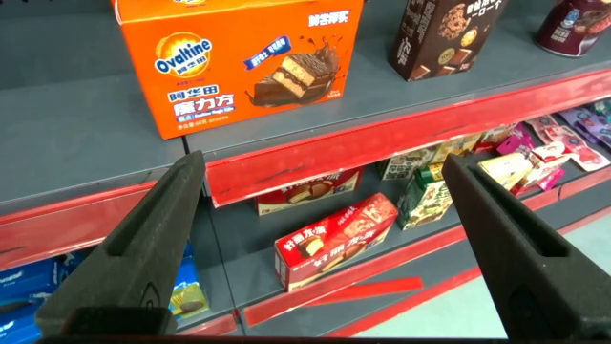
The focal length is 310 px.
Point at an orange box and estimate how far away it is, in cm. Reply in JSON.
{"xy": [241, 60], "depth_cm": 23.3}
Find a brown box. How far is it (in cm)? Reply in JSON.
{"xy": [446, 25], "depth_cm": 29.4}
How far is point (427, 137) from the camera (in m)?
0.328
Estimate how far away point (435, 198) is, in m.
0.608
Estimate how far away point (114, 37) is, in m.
0.346
